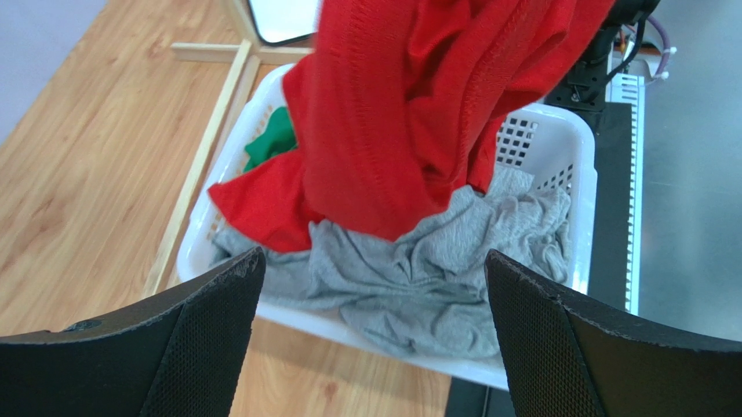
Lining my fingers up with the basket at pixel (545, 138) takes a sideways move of 7in right.
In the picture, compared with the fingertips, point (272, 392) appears lower.
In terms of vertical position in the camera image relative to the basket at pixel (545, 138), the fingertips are further down.
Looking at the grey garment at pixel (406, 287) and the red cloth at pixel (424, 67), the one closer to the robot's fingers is the red cloth.
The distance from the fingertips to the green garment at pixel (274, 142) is 10in.
